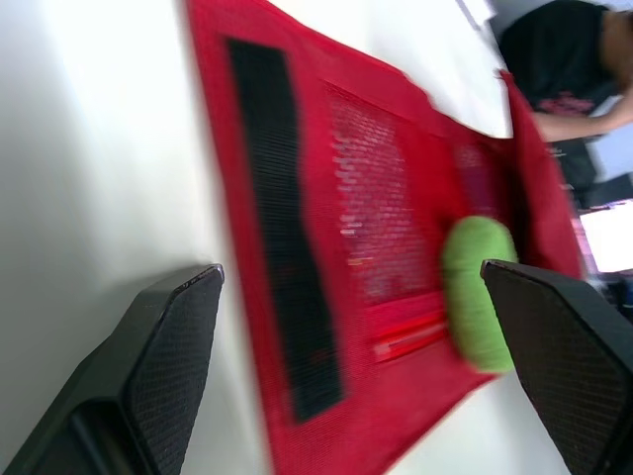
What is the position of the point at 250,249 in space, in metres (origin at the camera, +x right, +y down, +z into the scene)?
(-0.019, 0.003, 0.111)

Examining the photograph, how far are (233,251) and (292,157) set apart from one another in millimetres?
39

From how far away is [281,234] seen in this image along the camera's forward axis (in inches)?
4.67

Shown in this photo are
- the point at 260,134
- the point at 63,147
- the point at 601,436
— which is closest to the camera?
the point at 601,436

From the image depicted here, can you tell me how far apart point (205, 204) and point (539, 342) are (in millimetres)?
87

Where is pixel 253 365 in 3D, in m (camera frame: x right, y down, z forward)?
(-0.017, 0.033, 0.102)

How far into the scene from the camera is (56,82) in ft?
0.294

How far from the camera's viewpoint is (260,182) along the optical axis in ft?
0.388

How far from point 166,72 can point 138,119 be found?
18 millimetres

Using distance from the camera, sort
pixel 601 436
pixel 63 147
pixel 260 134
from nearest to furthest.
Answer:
1. pixel 601 436
2. pixel 63 147
3. pixel 260 134

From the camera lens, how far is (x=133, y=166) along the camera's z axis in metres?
0.097

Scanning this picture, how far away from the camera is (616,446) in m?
0.060

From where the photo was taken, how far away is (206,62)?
11.7 centimetres

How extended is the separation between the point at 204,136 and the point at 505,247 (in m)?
0.156

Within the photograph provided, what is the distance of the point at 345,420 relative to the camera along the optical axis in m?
0.116

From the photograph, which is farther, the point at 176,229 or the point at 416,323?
the point at 416,323

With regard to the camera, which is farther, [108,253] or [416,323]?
[416,323]

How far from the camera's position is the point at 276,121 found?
12.7 centimetres

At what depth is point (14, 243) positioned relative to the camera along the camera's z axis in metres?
0.075

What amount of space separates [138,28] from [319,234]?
3.14 inches

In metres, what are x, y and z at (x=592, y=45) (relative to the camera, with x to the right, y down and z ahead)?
(0.653, -0.461, 0.910)

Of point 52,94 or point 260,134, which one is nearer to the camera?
point 52,94

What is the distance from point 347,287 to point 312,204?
0.031 metres
